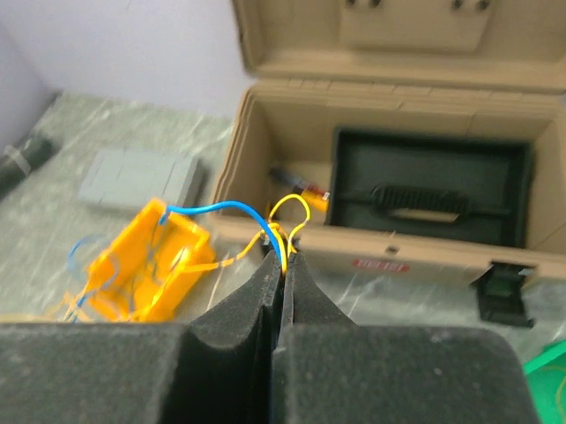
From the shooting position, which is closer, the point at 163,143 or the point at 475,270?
the point at 475,270

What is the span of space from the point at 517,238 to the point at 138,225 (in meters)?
0.550

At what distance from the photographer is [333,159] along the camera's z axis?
56.6cm

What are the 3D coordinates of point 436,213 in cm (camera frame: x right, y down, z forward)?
(22.8, 0.2, 55.9)

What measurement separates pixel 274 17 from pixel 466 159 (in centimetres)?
34.7

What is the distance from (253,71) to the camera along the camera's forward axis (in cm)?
55.2

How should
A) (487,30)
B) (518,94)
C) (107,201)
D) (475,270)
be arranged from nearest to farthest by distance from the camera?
(475,270), (487,30), (518,94), (107,201)

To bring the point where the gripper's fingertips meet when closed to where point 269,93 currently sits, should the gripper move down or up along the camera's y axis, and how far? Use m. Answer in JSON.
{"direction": "up", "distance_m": 0.190}

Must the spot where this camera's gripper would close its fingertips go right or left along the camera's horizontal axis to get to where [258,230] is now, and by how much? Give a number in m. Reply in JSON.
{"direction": "left", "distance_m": 0.029}

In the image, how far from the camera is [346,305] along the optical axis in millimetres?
570

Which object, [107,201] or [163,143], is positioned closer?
[107,201]

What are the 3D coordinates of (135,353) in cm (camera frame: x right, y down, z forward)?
(-1.2, 1.2, 3.2)

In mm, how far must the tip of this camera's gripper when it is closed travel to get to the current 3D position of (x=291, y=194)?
512

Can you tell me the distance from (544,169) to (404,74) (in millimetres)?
229

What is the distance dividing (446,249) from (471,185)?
0.205m

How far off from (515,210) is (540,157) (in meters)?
0.080

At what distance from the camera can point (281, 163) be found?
686mm

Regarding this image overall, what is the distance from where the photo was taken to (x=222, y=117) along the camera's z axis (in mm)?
777

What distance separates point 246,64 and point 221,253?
29.6 centimetres

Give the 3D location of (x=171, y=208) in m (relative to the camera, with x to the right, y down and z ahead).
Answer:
(-0.170, -0.006, 0.594)

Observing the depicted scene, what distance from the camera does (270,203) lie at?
0.659 metres

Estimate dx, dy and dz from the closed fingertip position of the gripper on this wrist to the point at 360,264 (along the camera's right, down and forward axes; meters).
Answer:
(0.107, 0.056, 0.384)

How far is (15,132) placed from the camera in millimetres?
832

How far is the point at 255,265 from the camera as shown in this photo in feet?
2.018

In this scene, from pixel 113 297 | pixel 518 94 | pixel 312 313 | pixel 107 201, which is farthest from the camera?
pixel 107 201

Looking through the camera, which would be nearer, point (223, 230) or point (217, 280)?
point (223, 230)

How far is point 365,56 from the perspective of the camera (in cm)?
52.5
